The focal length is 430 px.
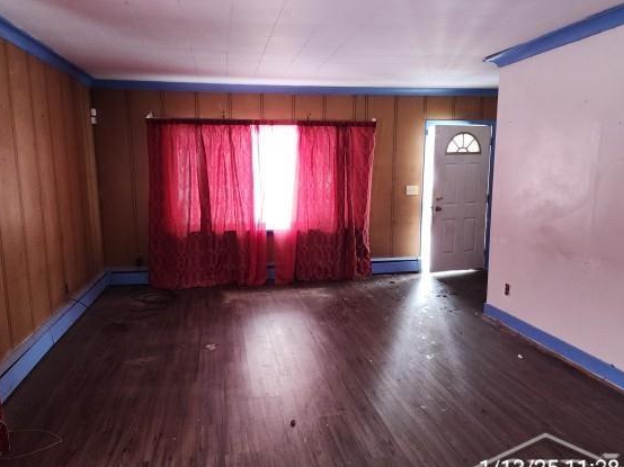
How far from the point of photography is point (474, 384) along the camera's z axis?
9.47 feet

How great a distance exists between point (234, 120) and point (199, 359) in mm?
2942

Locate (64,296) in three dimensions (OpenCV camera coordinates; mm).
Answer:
(-2243, 572, 3877)

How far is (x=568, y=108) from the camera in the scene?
3.19m

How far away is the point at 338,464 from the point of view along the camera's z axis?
6.89 ft

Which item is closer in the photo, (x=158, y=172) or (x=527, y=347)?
(x=527, y=347)

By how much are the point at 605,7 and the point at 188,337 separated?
3775 millimetres

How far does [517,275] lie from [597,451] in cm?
174

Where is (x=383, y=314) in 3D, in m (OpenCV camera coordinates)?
(0.70, 0.80, 4.28)

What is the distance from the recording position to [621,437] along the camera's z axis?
2318mm

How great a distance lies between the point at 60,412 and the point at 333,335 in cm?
207

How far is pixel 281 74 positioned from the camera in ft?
15.4

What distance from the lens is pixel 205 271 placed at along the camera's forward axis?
520cm

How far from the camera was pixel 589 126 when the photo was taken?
3016 mm

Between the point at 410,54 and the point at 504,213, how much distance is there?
1.63 metres

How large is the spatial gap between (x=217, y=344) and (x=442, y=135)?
3.90 meters

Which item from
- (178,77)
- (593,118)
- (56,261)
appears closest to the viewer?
(593,118)

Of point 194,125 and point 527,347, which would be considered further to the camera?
point 194,125

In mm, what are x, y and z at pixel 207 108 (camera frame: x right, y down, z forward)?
(-1243, -1489, 5142)

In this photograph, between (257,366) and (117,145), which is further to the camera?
(117,145)

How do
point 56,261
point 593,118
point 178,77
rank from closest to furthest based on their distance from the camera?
point 593,118, point 56,261, point 178,77

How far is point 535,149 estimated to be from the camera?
351 centimetres

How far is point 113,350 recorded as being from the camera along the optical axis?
340 centimetres
